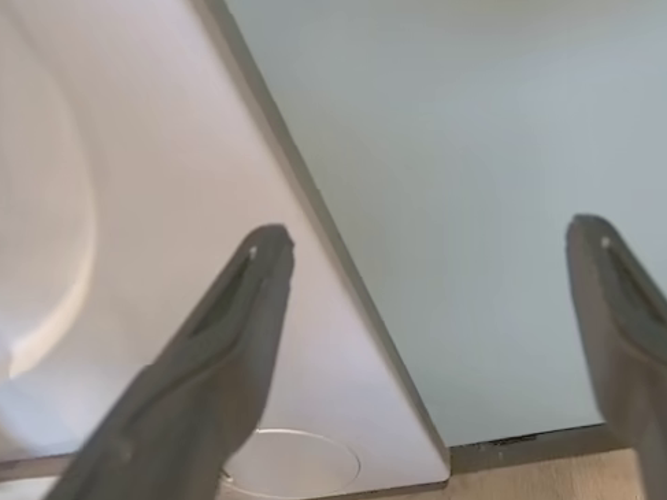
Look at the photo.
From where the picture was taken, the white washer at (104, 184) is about 332 mm away.
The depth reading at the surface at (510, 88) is 272 mm.
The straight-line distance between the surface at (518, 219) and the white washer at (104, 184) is 199 mm.
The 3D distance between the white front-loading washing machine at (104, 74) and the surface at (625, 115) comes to 222 mm.
